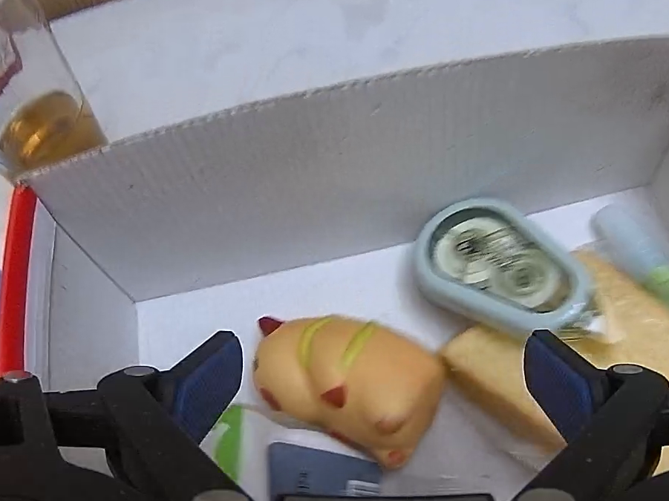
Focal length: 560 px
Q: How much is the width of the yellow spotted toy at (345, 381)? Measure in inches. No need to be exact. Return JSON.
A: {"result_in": 2}
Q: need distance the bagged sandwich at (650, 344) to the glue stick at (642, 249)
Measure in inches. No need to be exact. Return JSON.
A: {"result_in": 3}
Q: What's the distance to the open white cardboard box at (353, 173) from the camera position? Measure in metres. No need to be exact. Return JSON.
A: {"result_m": 0.22}
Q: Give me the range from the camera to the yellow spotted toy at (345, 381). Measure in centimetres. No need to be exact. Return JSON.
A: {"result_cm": 19}
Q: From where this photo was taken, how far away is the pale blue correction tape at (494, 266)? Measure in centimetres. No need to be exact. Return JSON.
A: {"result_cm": 22}
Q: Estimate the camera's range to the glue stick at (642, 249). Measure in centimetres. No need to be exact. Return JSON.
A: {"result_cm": 24}
